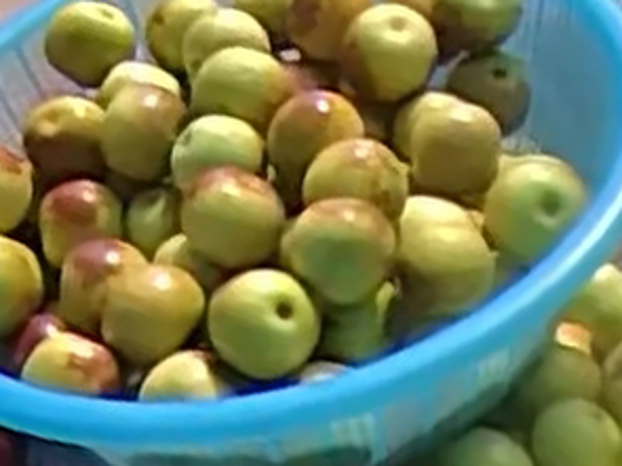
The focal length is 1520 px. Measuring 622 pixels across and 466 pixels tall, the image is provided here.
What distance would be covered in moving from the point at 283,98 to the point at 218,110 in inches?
1.17

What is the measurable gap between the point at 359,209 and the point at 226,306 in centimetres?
5.2

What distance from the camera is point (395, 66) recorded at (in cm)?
55.2

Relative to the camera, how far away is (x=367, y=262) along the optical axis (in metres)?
0.48

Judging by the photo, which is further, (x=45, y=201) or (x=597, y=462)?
(x=45, y=201)

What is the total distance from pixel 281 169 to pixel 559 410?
127 mm

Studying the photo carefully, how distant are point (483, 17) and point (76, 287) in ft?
0.58

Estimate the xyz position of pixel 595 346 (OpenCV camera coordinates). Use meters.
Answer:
(0.102, 0.041, 0.552)

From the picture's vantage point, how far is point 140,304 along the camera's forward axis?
1.623ft

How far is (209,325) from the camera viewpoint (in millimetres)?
472

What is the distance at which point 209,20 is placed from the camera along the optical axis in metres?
0.58

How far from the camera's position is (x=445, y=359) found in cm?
43.0

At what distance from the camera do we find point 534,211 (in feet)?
1.61

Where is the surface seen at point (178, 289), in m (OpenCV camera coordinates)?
(-0.044, 0.019, 0.498)

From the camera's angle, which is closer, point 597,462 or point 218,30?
point 597,462

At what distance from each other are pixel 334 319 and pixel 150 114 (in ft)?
0.38

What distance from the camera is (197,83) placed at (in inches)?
22.12

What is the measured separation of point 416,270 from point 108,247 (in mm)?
110

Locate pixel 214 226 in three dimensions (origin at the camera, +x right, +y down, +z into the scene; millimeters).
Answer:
(-33, -2, 507)

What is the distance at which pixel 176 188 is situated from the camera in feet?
1.80
